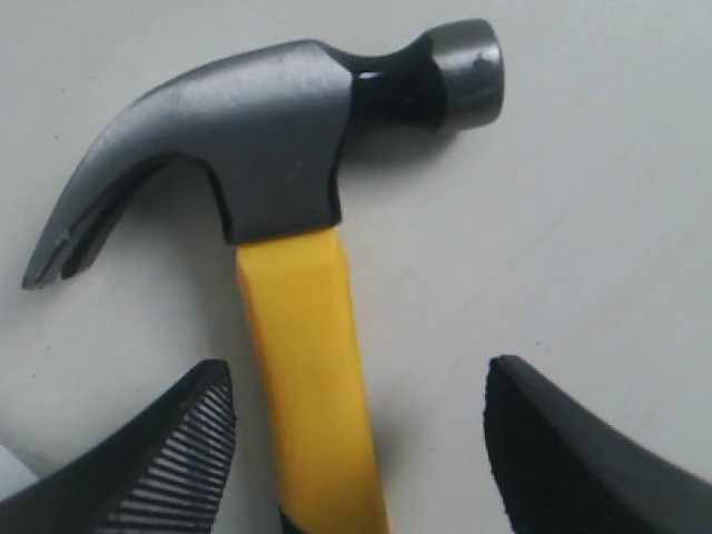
Q1. i need the depth for the spot at pixel (699,75)
Measure in centimetres.
A1. About 13.6 centimetres.

Q2. Tell me how far into the scene the spot at pixel (678,205) sits, measured from the camera. Measure in centimetres.
A2. About 14.0 centimetres.

Q3. depth of the spot at pixel (70,515)
Measure in centimetres.
A3. About 6.3 centimetres.

Q4. Which is the more distant of the spot at pixel (572,266) and the spot at pixel (551,460)?
A4. The spot at pixel (572,266).

